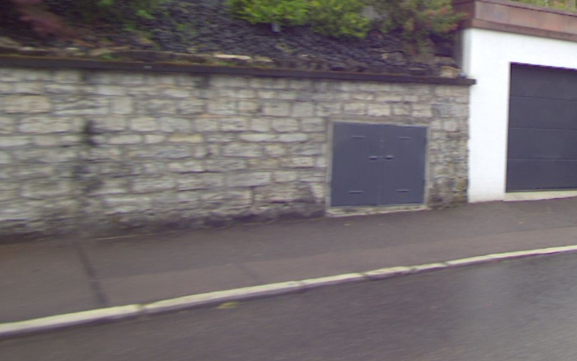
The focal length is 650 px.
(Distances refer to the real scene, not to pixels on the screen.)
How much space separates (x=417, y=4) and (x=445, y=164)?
95.2 inches

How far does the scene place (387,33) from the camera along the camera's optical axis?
9.66 meters

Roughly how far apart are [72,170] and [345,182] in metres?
3.28

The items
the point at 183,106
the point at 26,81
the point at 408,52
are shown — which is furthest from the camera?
the point at 408,52

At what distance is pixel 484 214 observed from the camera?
871 cm

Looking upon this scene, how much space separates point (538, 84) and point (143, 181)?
6593 mm

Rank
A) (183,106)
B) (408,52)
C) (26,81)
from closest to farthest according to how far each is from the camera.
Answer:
(26,81), (183,106), (408,52)

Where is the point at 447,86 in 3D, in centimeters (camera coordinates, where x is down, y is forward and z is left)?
(-133, 942, -238)

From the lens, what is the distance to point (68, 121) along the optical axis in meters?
7.63

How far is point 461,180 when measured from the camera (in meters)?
9.62

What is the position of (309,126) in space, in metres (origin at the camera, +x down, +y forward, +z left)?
(-0.69, 8.63, -0.29)

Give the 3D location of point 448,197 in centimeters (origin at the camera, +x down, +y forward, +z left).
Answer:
(27, 952, -239)

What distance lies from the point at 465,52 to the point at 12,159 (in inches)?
241

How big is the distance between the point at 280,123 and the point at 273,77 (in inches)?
22.3

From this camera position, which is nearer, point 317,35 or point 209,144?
point 209,144

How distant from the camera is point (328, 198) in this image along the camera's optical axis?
8.79 metres

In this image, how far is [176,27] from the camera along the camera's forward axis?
27.9 ft

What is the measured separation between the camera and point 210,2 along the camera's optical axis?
363 inches

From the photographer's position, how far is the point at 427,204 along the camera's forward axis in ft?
30.4

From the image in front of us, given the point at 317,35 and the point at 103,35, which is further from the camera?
the point at 317,35

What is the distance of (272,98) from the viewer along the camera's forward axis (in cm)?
838

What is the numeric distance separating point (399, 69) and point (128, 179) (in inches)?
149
